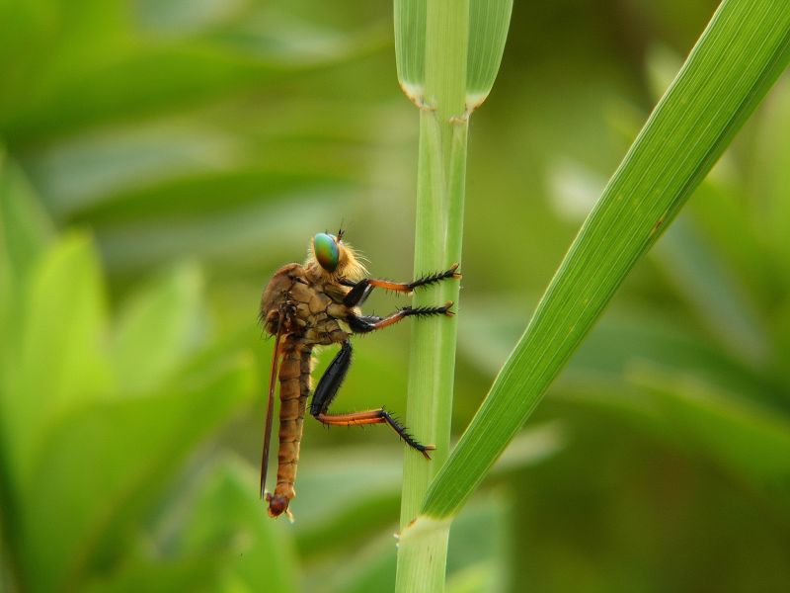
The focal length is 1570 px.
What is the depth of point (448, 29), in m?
0.080
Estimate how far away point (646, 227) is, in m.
0.079
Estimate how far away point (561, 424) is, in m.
0.161
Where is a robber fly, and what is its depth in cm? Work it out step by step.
Location: (322, 323)
Endpoints: (275, 515), (342, 230)
Size in the image = √((342 - 275)² + (515 - 230)²) = 293 px
True size ≈ 2.3 cm
Depth = focal length × true size / size in the image = 1570 × 2.3 / 293 = 12.3 cm
